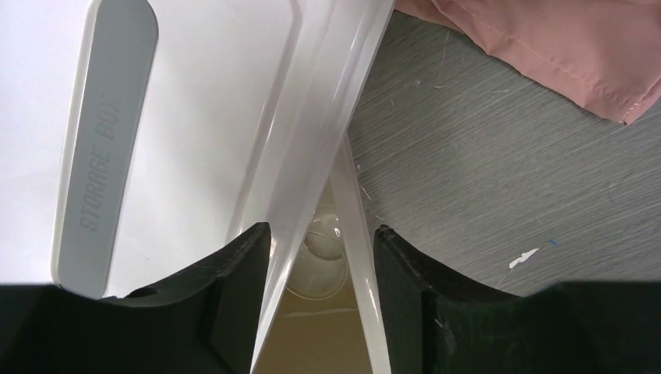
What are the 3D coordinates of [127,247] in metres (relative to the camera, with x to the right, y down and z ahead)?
(-0.103, 0.029, 0.174)

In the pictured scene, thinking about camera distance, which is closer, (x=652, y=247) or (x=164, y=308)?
(x=164, y=308)

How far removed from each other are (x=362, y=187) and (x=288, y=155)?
0.168 metres

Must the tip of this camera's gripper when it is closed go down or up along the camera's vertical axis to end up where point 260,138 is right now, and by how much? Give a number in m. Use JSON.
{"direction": "up", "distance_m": 0.042}

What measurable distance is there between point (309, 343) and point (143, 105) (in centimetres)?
21.7

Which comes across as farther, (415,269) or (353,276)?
(353,276)

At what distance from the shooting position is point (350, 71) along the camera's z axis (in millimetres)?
134

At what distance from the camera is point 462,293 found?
0.238ft

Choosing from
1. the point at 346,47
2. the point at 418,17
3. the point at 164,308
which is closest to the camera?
the point at 164,308

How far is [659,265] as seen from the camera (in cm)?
27.6

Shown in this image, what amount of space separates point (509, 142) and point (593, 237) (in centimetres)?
10.8

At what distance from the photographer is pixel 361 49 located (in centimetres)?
13.1

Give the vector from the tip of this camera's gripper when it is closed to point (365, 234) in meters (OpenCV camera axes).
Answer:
(0.023, 0.003, 0.018)

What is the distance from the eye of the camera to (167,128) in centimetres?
15.4

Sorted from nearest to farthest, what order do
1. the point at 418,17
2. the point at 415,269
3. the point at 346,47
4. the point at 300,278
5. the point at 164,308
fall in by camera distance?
the point at 164,308, the point at 415,269, the point at 346,47, the point at 418,17, the point at 300,278

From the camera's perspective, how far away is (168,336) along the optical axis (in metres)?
0.055

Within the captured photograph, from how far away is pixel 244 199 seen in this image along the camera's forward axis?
161mm

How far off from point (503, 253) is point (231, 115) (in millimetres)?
265

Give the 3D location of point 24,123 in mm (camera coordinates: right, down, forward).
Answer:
(-151, -34, 167)

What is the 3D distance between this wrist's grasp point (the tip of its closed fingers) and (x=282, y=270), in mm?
32

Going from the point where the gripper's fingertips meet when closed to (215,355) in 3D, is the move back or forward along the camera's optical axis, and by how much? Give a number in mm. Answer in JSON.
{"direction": "back", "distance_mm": 72}

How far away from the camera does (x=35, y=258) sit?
0.619 ft

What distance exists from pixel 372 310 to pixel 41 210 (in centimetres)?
18.4

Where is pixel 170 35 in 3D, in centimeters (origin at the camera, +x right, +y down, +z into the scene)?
(-6.7, -6.7, 14.4)

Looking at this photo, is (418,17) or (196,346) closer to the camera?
(196,346)

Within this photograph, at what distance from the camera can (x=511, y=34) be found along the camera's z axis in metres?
0.252

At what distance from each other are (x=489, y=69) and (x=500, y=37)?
25 mm
